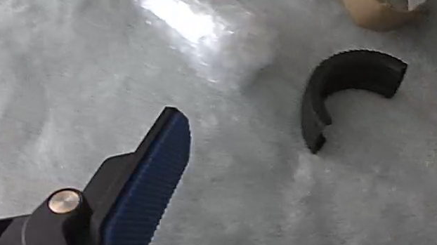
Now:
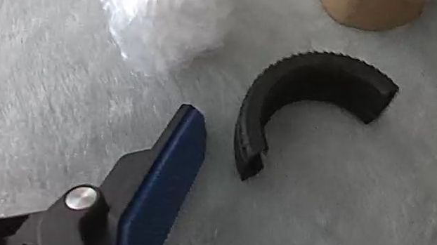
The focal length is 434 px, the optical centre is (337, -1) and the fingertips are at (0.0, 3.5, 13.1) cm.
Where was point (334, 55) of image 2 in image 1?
[356, 52]
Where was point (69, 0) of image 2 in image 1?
[139, 54]
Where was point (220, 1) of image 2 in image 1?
[268, 29]
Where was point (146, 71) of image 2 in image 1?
[226, 91]
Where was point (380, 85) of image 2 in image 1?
[394, 66]
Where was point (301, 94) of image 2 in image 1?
[339, 85]
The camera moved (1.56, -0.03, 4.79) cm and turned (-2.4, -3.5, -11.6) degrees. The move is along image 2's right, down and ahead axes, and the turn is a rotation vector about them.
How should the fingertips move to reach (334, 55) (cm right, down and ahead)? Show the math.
In image 1: (356, 52)
Lens distortion: small
With the camera's turn undone = (356, 52) rotated by (2.4, 3.5, 11.6) degrees = (373, 39)
Shift in x = 373 - 334 = 39 px
Pixels from centre = 373 - 337 = 36 px
Depth = (focal length * move right - pixels from centre * move ahead) / shift = (434 * 1.56 - 36 * 4.79) / 39 = (677.04 - 172.44) / 39 = 504.6 / 39 = 12.9 cm
Right of the camera = (x - centre x) * depth / focal length = (334 - 337) * 12.9 / 434 = -0.1 cm
Down from the camera = (y - centre y) * depth / focal length = (55 - (-1)) * 12.9 / 434 = 1.7 cm
Offset = (right, down, depth) - fingertips = (-0.1, 1.7, 12.9) - (0.0, 3.5, 13.1) = (-0.1, -1.8, -0.2) cm
If I closed now, would that point be between the fingertips? maybe
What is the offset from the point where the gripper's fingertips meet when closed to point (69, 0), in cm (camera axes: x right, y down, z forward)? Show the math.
In image 1: (139, 54)
Lens distortion: too large to triangulate
Depth by eye ~ 12.8 cm
Right of the camera ~ -9.1 cm
Down from the camera ~ 0.0 cm
Offset = (right, down, depth) - fingertips = (-9.1, 0.0, 12.8) - (0.0, 3.5, 13.1) = (-9.1, -3.5, -0.3) cm
If I closed now, would that point be between the fingertips? no
